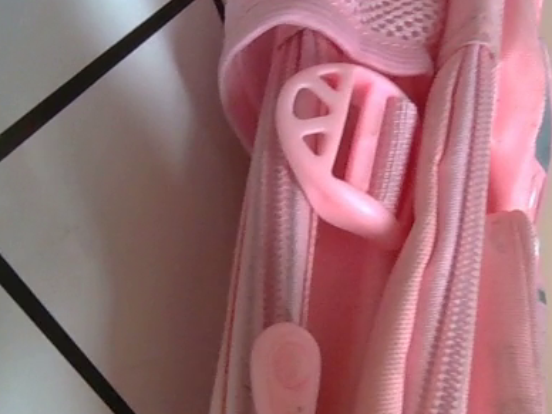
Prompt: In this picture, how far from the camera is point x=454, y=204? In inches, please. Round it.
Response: about 5 inches

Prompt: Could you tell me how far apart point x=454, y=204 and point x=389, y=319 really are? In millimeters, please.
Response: about 28 millimeters

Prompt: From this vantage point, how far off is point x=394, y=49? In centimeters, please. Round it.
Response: about 13 centimeters

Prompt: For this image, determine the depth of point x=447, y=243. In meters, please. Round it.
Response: about 0.11 meters

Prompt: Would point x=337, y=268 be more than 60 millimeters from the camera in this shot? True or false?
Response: true

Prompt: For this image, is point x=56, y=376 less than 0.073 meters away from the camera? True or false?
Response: false

